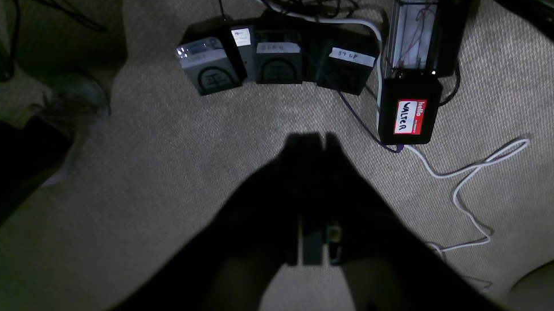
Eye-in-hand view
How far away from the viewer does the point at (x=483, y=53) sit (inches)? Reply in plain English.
Depth: 19.8 inches.
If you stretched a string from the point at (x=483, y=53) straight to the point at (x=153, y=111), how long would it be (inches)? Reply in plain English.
Roughly 24.7 inches.
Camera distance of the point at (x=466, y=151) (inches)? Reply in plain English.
24.3 inches.
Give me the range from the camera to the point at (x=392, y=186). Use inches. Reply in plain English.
About 27.3 inches from the camera.
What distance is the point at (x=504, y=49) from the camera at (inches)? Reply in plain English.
19.5 inches from the camera.
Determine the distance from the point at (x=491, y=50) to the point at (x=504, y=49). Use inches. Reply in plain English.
Roughly 0.8 inches in a straight line.
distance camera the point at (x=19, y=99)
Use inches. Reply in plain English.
The camera is 26.9 inches from the point at (x=19, y=99).
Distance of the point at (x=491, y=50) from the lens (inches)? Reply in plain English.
Maybe 19.6 inches.
